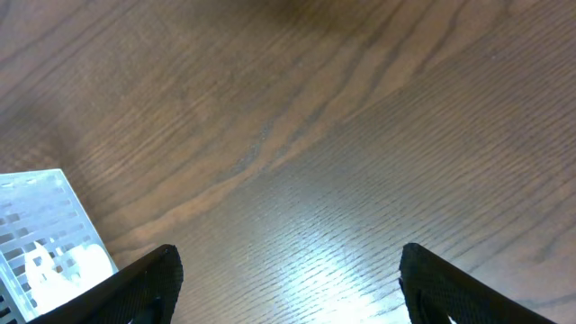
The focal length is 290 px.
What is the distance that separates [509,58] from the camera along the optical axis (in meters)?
0.216

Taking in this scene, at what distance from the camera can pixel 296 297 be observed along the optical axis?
0.272 metres

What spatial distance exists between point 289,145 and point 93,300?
0.664 ft

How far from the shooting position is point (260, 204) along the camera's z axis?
265 millimetres

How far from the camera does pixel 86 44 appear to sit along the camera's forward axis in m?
0.272

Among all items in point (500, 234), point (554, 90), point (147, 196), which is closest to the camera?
point (554, 90)

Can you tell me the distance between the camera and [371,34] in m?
0.230

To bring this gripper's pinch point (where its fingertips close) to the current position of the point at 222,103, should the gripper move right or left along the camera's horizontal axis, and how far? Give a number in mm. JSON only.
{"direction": "left", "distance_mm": 55}

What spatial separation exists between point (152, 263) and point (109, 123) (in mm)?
249

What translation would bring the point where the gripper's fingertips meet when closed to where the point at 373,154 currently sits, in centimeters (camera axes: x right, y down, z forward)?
(7.4, -4.0, 14.8)

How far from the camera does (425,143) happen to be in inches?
9.24

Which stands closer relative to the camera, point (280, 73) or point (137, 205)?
point (280, 73)

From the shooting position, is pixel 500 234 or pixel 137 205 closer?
pixel 500 234

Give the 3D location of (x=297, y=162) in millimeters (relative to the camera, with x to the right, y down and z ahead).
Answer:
(10, 1, 254)

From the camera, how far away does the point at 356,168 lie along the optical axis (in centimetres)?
24.6

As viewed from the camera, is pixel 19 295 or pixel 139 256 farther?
pixel 139 256

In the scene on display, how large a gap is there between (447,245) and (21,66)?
1.418 feet

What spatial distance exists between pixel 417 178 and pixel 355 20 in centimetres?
13.7

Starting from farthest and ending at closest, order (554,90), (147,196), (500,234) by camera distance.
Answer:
(147,196) > (500,234) > (554,90)

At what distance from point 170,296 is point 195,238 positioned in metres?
0.202

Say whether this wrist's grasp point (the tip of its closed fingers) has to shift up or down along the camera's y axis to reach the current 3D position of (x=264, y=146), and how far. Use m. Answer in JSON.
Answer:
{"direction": "up", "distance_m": 0.048}

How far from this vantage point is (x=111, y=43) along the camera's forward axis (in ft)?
0.878

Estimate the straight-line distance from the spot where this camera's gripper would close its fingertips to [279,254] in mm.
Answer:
182

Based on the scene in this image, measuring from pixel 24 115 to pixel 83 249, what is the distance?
150mm

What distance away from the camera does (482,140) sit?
227mm

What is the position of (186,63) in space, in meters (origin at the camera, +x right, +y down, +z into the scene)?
(-0.087, -0.086, 0.258)

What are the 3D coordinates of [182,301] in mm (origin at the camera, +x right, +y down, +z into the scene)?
(-104, 142, 294)
